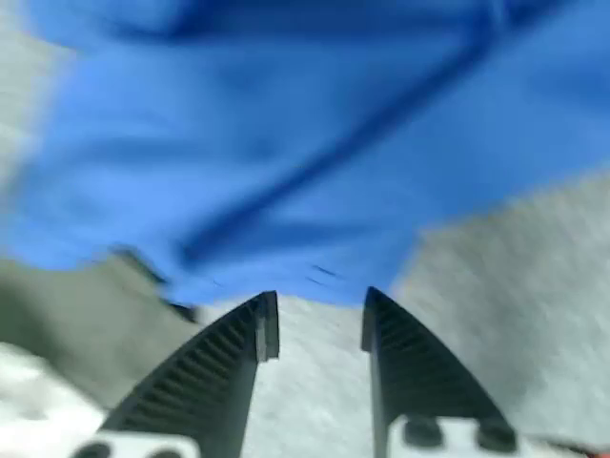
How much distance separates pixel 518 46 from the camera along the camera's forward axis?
0.146m

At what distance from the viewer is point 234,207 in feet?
0.571

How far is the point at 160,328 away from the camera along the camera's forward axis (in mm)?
201

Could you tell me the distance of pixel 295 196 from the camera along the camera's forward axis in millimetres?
172

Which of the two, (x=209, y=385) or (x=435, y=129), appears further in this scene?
(x=435, y=129)

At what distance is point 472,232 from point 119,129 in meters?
0.148

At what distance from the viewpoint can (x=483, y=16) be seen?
0.142m

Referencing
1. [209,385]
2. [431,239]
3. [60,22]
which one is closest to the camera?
[209,385]

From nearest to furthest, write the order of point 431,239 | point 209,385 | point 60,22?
point 209,385, point 60,22, point 431,239

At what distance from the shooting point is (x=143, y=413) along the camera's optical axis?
0.084 m

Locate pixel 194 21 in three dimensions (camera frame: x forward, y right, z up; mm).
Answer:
(142, -33, 66)

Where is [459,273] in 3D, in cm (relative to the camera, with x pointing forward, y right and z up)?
(19.9, 7.5, -2.2)

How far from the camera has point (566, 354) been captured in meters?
0.225

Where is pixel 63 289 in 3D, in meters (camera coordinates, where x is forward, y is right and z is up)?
(0.187, -0.100, -0.028)

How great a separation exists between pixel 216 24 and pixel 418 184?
94 mm

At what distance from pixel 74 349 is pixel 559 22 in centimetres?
23.5

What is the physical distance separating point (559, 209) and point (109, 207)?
0.607 feet

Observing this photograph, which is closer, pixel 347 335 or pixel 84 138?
pixel 84 138

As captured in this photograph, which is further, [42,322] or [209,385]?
[42,322]

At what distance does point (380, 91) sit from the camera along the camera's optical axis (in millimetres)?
153

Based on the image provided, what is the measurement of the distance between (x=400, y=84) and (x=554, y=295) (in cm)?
13.3

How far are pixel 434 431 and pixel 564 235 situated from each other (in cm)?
15.4

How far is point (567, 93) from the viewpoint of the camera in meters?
0.155
